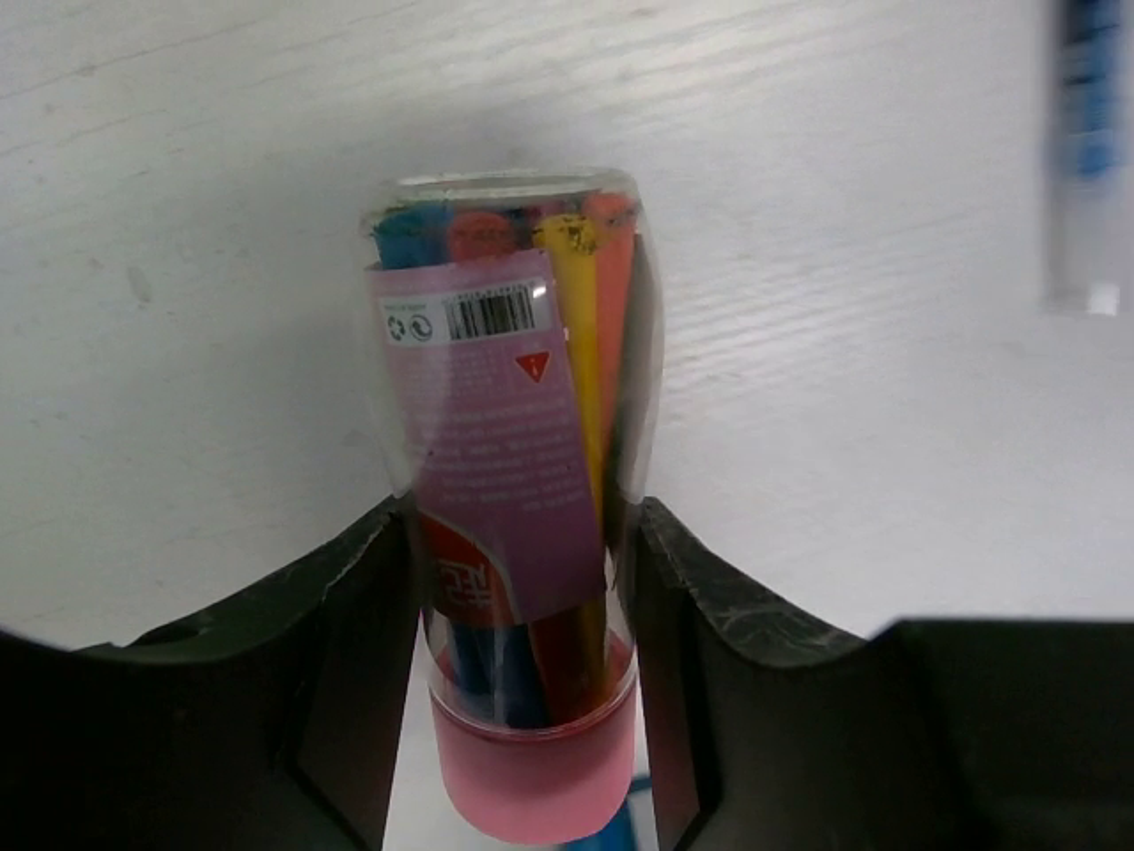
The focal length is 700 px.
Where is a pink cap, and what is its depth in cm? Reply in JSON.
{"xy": [550, 788], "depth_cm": 12.9}
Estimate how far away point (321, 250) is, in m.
0.147
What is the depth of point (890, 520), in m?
0.180
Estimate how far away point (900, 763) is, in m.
0.038
